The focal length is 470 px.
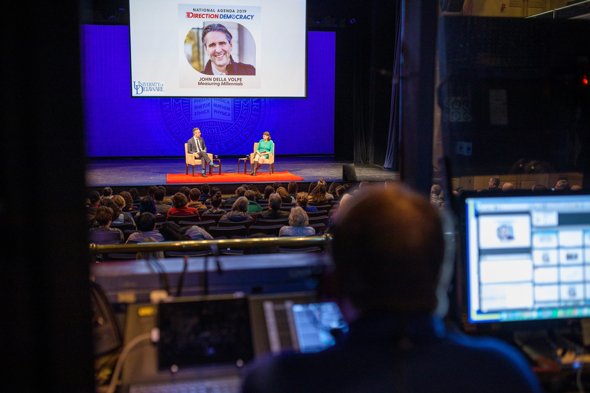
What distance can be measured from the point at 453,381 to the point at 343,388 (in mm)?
165

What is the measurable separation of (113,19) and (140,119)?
2643 millimetres

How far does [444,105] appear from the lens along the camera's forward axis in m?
1.90

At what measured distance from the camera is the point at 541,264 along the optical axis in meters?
1.14

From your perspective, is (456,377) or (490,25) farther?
(490,25)

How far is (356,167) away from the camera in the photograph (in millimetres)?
12688

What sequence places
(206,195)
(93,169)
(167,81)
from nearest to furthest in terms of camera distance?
1. (206,195)
2. (167,81)
3. (93,169)

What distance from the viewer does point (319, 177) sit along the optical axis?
31.3 ft

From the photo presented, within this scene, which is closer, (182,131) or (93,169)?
(93,169)

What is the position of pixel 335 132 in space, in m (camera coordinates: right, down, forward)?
(1.22, -1.96, 14.19)

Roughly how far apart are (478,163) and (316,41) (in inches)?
460

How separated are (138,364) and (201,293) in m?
0.31

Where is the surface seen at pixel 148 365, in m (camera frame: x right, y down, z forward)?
(-0.31, 0.36, 1.00)

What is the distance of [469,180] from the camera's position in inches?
135

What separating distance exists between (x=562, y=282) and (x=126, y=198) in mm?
5347

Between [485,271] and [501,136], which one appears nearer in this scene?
[485,271]

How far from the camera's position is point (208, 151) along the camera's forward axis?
13266 mm

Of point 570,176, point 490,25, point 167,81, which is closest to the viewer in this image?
point 490,25

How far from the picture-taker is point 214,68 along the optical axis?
29.3 ft

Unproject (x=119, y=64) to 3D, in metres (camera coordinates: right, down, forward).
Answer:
(-4.72, -3.56, 12.52)

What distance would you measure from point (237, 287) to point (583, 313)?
90 centimetres

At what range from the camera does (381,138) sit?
12.5 metres

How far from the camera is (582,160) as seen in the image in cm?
231
